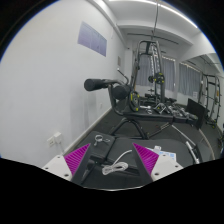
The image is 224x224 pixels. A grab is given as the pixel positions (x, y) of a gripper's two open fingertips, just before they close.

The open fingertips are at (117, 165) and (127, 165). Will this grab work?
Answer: No

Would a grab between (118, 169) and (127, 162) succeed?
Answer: Yes

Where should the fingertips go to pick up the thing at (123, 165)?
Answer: [[117, 170], [126, 161]]

